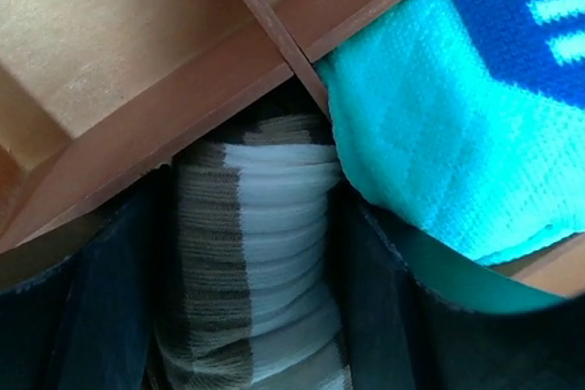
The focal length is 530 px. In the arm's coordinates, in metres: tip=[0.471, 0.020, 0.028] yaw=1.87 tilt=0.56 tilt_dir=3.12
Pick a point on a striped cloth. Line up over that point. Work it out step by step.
Striped cloth: pixel (252, 365)
Going straight down, the gripper lands at: (251, 182)
Offset right in the picture ≈ -0.007 m
Offset up in the picture ≈ -0.025 m
Picture right, in the arm's axes = (cos(yaw), sin(yaw)) = (cos(1.87), sin(1.87)) = (-0.295, 0.956)
Picture up, in the arm's axes = (-sin(yaw), cos(yaw)) = (-0.956, -0.295)
Move = offset right * picture right + offset up * picture up = -0.007 * (-0.295, 0.956) + (-0.025) * (-0.956, -0.295) = (0.026, 0.001) m
Goal = tip + move = (0.471, 0.020) + (0.026, 0.001) = (0.497, 0.021) m
Distance to move = sqrt(0.026^2 + 0.001^2) = 0.026 m
Already lined up (within 0.02 m)? 0.026 >= 0.02, so no
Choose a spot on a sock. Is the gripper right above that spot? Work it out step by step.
Sock: pixel (521, 102)
Going straight down, the gripper lands at: (251, 182)
Offset right in the picture ≈ 0.039 m
Offset up in the picture ≈ 0.039 m
Picture right, in the arm's axes = (cos(yaw), sin(yaw)) = (cos(1.87), sin(1.87)) = (-0.295, 0.956)
Picture up, in the arm's axes = (-sin(yaw), cos(yaw)) = (-0.956, -0.295)
Move = offset right * picture right + offset up * picture up = 0.039 * (-0.295, 0.956) + 0.039 * (-0.956, -0.295) = (-0.049, 0.026) m
Goal = tip + move = (0.471, 0.020) + (-0.049, 0.026) = (0.422, 0.046) m
Distance to move = sqrt((-0.049)^2 + 0.026^2) = 0.055 m
Lined up (within 0.02 m)? 0.055 >= 0.02, so no
